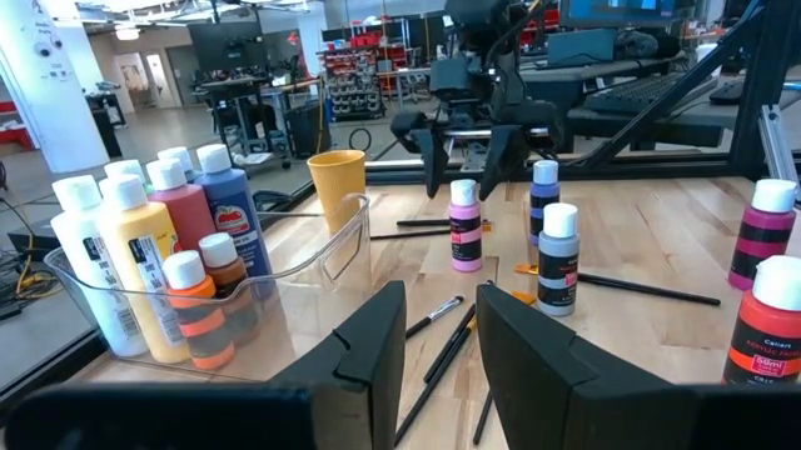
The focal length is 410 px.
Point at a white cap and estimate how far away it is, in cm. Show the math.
Pixel: (777, 281)
Endpoints: (776, 256), (776, 308)
Apparent size = 308 − 256 = 52 px
True size ≈ 3.0 cm
Distance = focal length × true size / apparent size = 410 × 3.0 / 52 = 23.7 cm
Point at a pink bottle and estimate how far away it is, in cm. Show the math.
Pixel: (466, 208)
Endpoints: (451, 226), (481, 225)
Apparent size = √((481 − 451)² + (226 − 225)²) = 30 px
True size ≈ 3.0 cm
Distance = focal length × true size / apparent size = 410 × 3.0 / 30 = 41.0 cm
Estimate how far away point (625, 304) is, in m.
0.344
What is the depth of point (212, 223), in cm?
38.3
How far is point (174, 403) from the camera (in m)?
0.035
